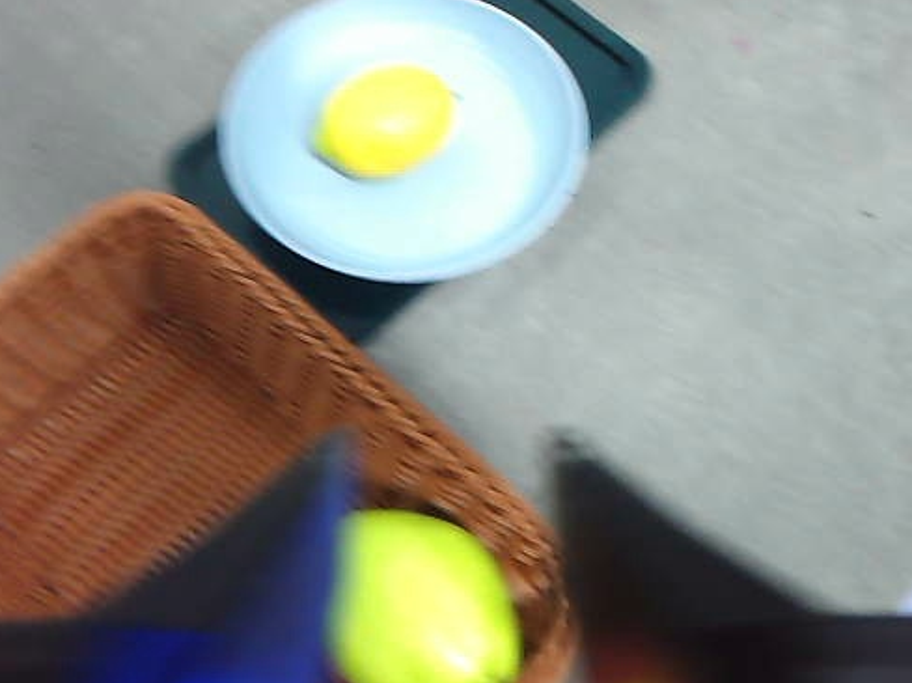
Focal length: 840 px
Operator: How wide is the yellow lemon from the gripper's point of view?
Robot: Something like 2.9 inches.
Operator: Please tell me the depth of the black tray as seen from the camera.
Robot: It's roughly 21.3 inches from the lens.
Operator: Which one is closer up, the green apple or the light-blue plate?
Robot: The green apple is nearer.
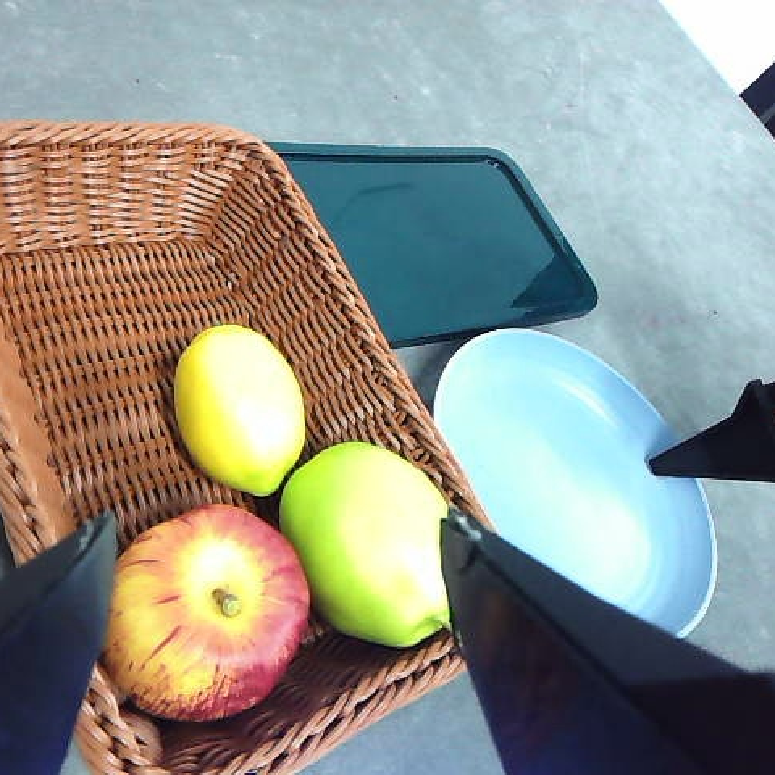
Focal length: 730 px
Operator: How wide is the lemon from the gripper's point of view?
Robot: Something like 2.3 inches.
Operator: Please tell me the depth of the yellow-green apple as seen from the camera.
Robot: It's roughly 11.0 inches from the lens.
